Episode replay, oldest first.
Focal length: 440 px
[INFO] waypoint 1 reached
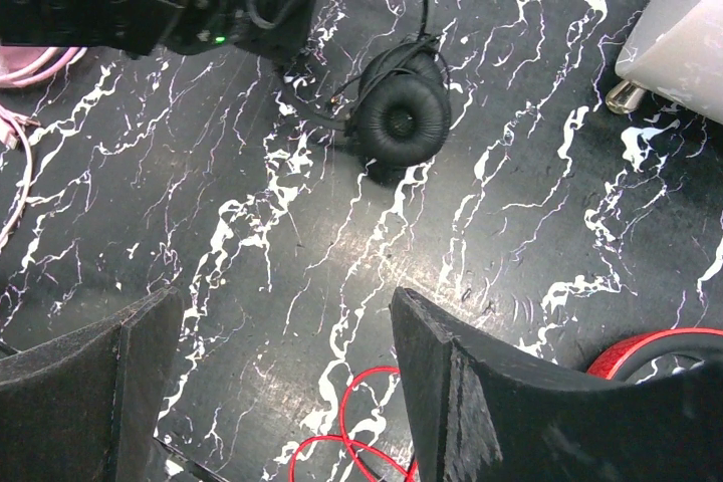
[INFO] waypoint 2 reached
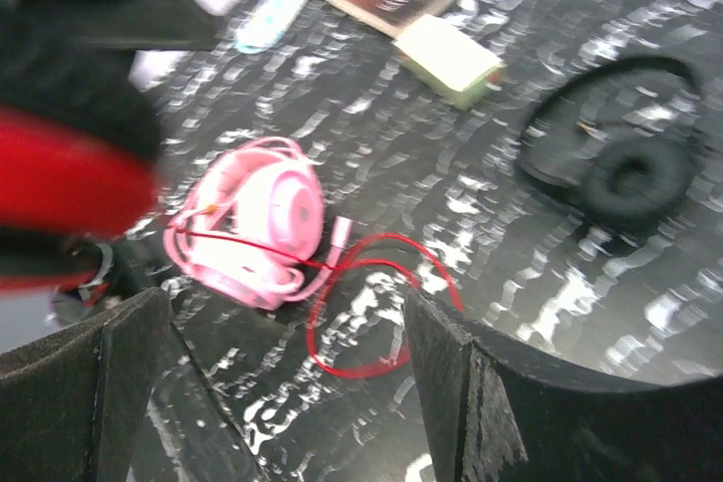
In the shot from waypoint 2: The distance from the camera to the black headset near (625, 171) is 12.6 inches.
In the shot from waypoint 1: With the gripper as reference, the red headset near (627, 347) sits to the right.
